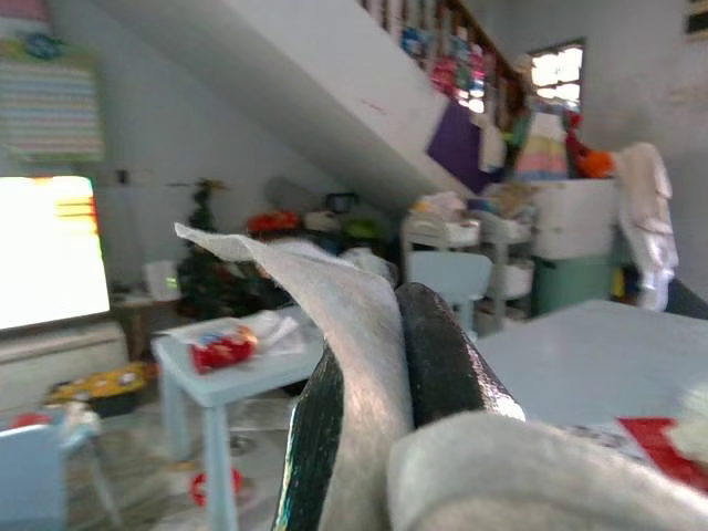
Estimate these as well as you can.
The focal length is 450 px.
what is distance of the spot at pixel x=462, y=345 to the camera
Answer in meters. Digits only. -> 0.074
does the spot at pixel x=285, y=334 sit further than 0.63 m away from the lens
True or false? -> True.
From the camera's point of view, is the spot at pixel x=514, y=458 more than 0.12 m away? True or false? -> False.
